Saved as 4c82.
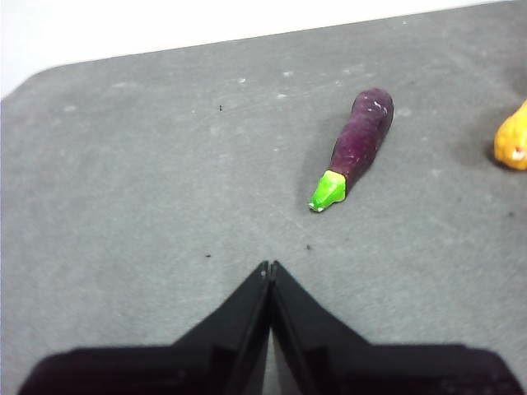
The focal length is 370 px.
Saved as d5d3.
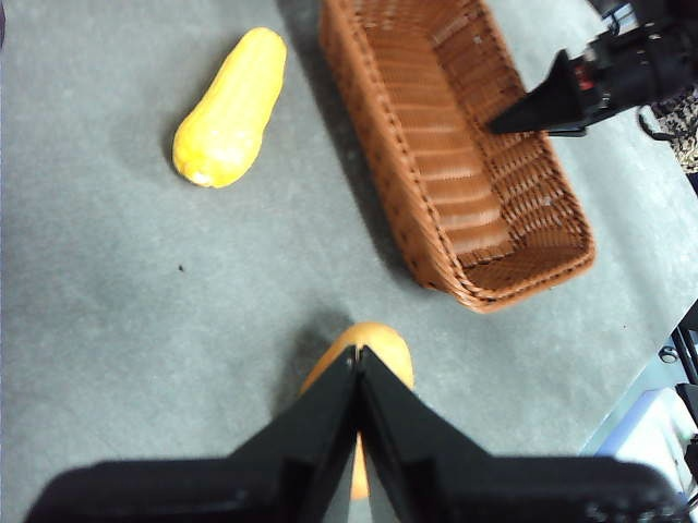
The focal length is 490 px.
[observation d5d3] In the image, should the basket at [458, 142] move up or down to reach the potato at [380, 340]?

down

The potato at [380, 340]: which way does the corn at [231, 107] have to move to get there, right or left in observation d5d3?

right

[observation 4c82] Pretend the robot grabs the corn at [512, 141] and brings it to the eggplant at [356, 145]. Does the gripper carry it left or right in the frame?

left

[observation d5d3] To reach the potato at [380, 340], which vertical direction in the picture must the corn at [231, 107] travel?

down

